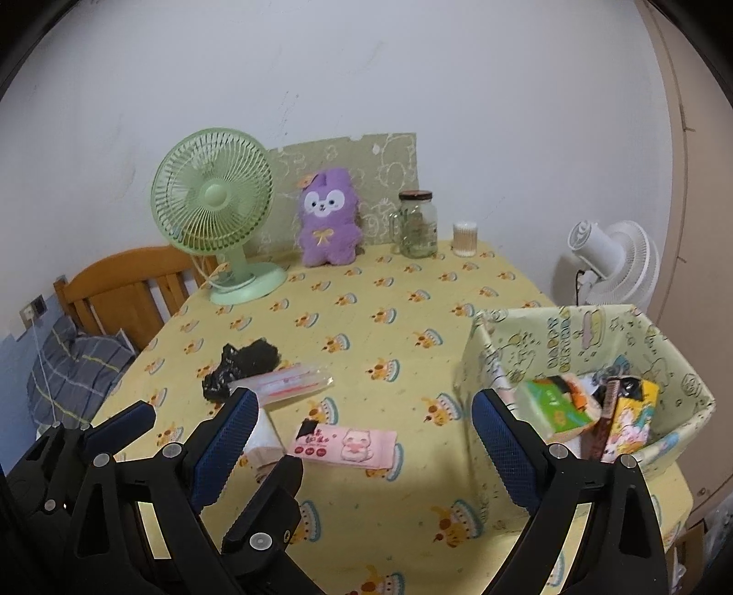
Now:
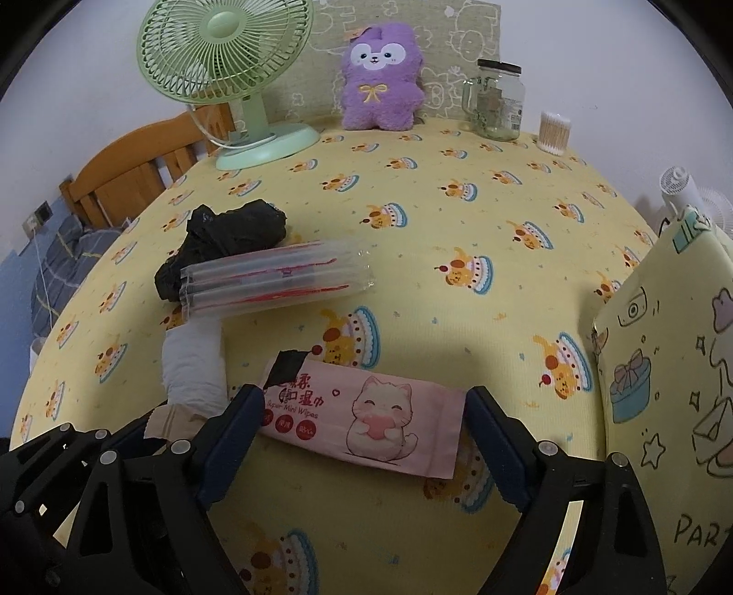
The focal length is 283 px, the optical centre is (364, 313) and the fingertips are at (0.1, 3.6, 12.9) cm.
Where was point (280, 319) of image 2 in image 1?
[285, 407]
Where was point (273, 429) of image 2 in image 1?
[304, 454]
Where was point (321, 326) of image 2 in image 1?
[308, 408]
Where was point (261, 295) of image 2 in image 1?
[275, 392]
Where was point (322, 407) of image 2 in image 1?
[328, 442]
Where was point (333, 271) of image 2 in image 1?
[310, 377]
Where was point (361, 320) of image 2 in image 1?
[327, 403]
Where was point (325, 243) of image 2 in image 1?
[303, 364]
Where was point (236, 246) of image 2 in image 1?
[253, 368]
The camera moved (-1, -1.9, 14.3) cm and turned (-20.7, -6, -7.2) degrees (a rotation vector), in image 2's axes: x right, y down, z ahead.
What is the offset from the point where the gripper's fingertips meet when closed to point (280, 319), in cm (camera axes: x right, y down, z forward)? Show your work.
In image 1: (285, 407)
Lens distortion: too large to triangulate
Estimated depth: about 15.3 cm
Right of the camera: about -4.7 cm
Down from the camera: about 0.3 cm
Offset = (right, down, depth) - fingertips = (-4.7, 0.3, 15.3) - (0.1, 3.6, 12.9) = (-4.8, -3.3, 2.4) cm
Between the fingers? no
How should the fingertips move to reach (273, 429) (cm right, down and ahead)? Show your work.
In image 1: (304, 454)
Lens distortion: too large to triangulate
Estimated depth: about 10.7 cm
Right of the camera: about -3.8 cm
Down from the camera: about 4.8 cm
Offset = (right, down, depth) - fingertips = (-3.8, 4.8, 10.7) - (0.1, 3.6, 12.9) = (-3.9, 1.2, -2.2) cm
Between the fingers? maybe
